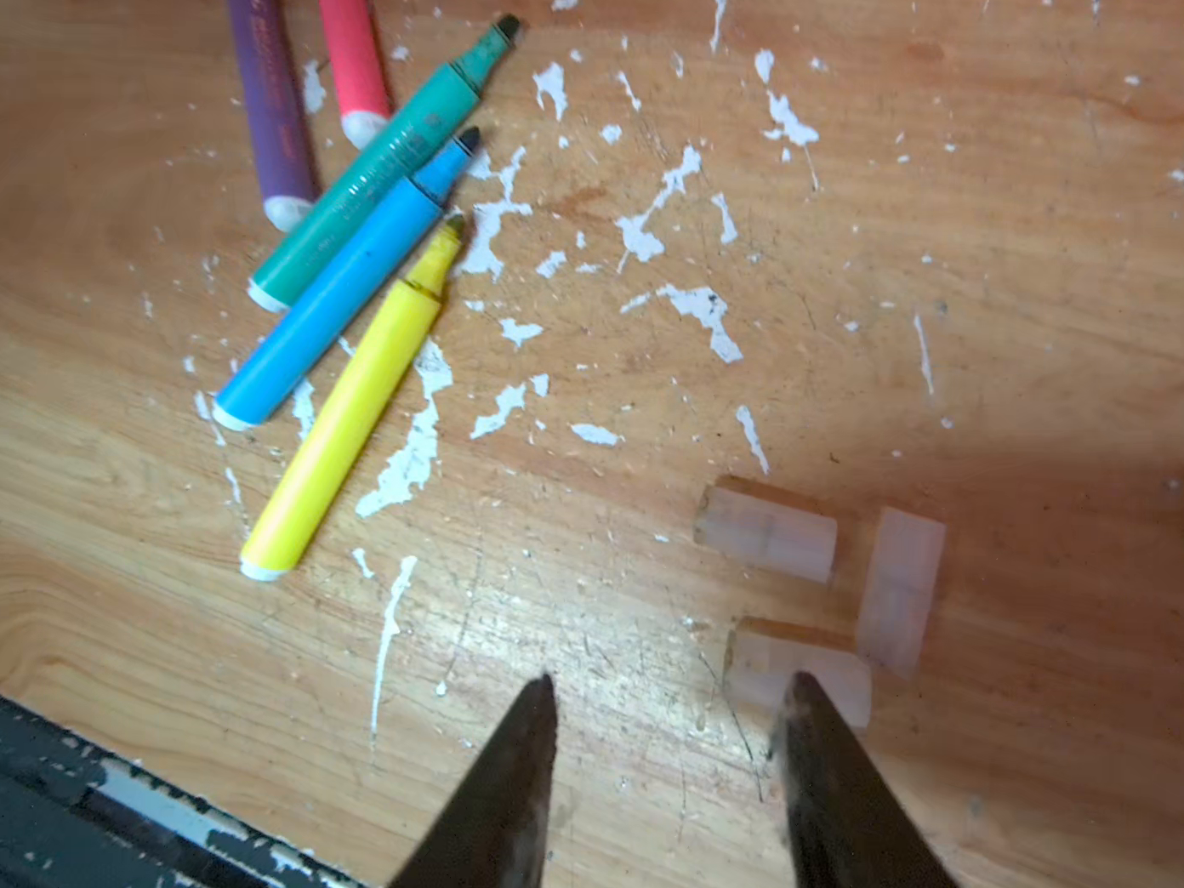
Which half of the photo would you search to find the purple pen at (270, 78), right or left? left
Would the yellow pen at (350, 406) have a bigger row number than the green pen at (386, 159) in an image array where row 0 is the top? yes
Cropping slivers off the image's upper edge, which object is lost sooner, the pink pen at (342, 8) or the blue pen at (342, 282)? the pink pen
